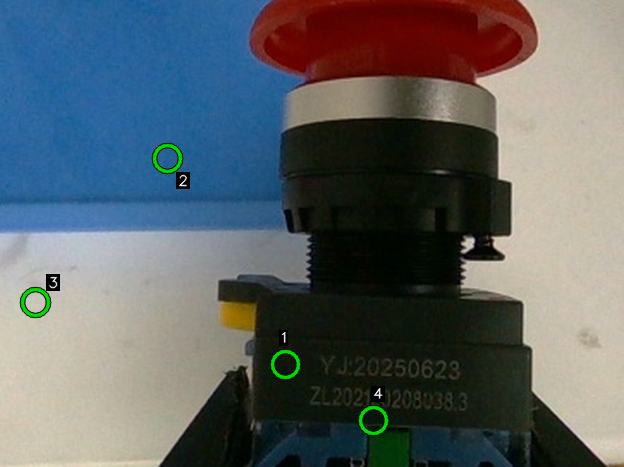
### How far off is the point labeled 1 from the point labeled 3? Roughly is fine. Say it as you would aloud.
two hundred sixty-six millimetres

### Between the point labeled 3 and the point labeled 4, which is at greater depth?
the point labeled 3

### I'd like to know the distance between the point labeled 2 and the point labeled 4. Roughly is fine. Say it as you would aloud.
two hundred eighty-five millimetres

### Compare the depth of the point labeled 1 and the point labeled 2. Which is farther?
the point labeled 2

